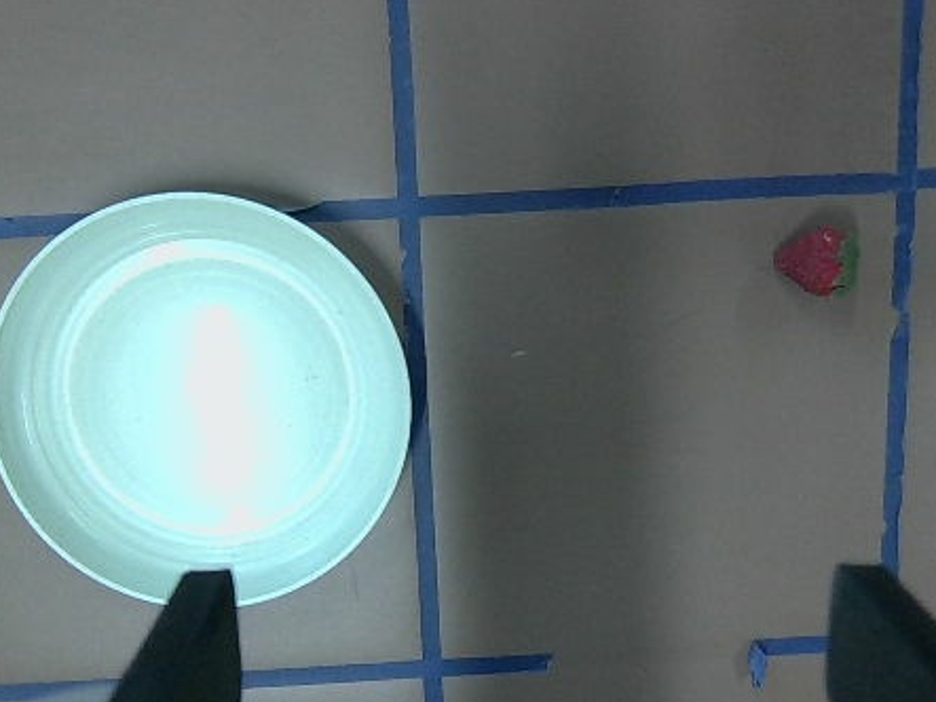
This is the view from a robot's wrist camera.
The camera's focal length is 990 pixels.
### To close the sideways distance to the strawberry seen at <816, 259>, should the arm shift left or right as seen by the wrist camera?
right

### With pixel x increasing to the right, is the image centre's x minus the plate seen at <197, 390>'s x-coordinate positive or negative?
positive

